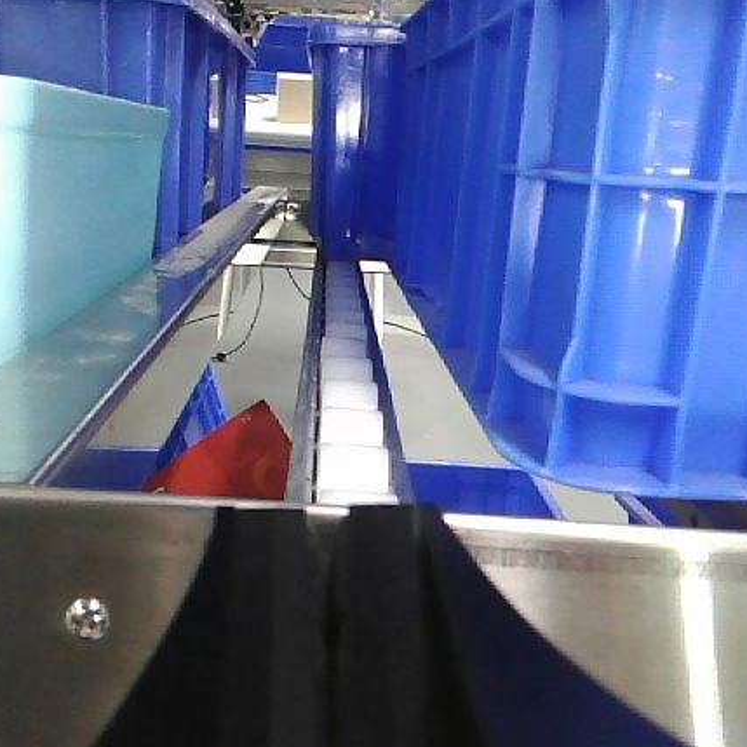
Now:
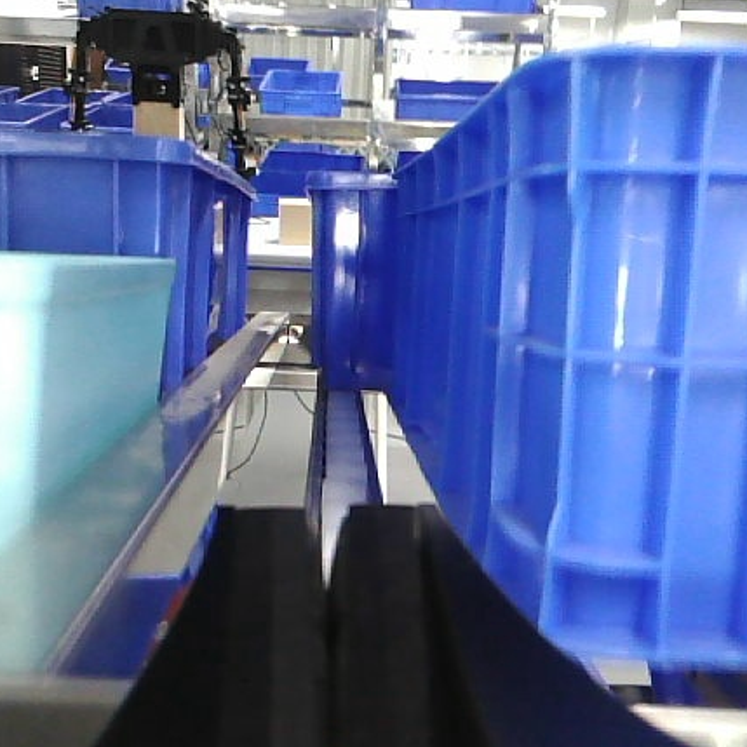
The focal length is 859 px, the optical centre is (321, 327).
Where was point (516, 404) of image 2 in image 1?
[532, 242]
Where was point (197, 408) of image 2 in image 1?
[193, 265]
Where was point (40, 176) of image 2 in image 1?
[24, 16]
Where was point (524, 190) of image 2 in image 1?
[553, 3]
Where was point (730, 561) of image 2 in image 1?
out of view
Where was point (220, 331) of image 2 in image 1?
[216, 201]
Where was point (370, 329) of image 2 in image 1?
[371, 198]
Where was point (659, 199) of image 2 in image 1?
[705, 3]
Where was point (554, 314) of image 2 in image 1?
[581, 137]
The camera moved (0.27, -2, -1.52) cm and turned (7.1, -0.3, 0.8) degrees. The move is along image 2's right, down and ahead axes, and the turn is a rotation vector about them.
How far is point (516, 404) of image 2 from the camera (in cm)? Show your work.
Match in image 1: (532, 242)
Lens distortion: small
With the camera's turn undone = (532, 242) rotated by (-7.1, 0.3, -0.8) degrees = (535, 346)
Shift in y = 346 − 404 = -58 px
Pixels from centre = 346 − 327 = 19 px
Depth = (focal length × move down − pixels from centre × move ahead) ÷ shift = (859 × (-2) − 19 × (-1.52)) ÷ (-58) = (-1718 − (-28.88)) ÷ (-58) = -1689.12 ÷ (-58) = 29.1 cm
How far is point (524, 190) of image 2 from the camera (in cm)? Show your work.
Match in image 1: (553, 3)
Lens distortion: small
With the camera's turn undone = (553, 3) rotated by (-7.1, 0.3, -0.8) degrees = (545, 116)
Shift in y = 116 − 190 = -74 px
Pixels from centre = 116 − 327 = -211 px
Depth = (focal length × move down − pixels from centre × move ahead) ÷ shift = (859 × (-2) − (-211) × (-1.52)) ÷ (-74) = (-1718 − 320.72) ÷ (-74) = -2038.72 ÷ (-74) = 27.6 cm
